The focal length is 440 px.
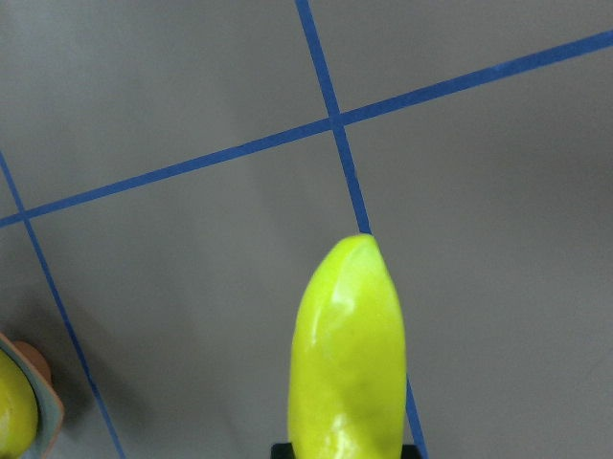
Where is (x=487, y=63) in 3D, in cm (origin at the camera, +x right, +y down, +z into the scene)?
(12.8, -11.7, 31.4)

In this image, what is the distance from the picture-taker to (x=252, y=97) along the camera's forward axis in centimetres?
38.3

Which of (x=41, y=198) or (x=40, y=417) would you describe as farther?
(x=40, y=417)

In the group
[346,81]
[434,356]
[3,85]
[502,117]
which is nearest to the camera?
[502,117]

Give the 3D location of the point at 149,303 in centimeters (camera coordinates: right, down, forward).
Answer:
(-17.4, 8.4, 49.0)

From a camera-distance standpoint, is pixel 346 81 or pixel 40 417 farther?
pixel 40 417

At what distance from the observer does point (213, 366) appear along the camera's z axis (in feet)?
1.585

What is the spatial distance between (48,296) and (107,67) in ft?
0.979

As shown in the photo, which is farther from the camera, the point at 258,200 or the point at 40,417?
the point at 40,417

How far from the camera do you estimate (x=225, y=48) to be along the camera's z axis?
37.9 centimetres

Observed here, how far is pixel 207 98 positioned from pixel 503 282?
0.975 feet

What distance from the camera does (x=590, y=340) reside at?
34.1 cm

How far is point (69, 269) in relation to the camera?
520mm

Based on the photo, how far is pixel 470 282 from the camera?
0.360 m

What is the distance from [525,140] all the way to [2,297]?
2.086 feet

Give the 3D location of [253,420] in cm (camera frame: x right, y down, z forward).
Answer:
(-5.9, 21.1, 48.3)

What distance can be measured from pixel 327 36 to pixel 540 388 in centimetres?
33.5

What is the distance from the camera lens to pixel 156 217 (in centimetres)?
45.4

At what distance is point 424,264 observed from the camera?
37.0cm

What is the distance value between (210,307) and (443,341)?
23.4 cm

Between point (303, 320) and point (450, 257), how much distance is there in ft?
0.823

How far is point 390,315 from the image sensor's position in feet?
0.452

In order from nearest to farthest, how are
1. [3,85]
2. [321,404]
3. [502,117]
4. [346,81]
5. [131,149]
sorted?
[321,404] → [502,117] → [346,81] → [131,149] → [3,85]
